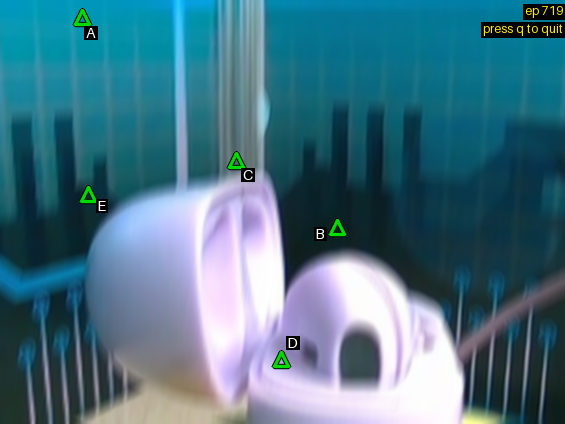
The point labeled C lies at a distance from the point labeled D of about 777 millimetres.
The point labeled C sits 839 millimetres from the camera.
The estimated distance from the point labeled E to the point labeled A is 163 millimetres.
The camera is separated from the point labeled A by 669 millimetres.
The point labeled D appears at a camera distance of 67 millimetres.
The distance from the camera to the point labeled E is 701 millimetres.
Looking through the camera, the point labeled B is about 807 millimetres away.
